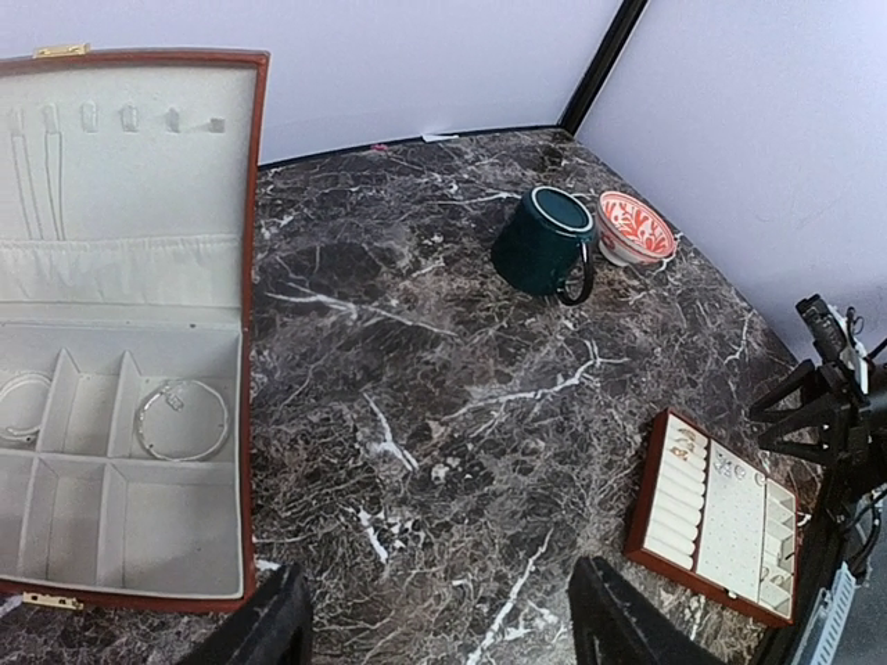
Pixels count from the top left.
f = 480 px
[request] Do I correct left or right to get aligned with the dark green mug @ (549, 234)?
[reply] right
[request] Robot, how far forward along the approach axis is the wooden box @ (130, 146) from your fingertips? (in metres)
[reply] 0.177
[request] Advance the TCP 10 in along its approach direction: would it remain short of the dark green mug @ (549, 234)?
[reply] yes
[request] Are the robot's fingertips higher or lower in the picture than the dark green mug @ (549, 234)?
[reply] lower
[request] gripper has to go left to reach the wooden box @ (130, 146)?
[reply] yes
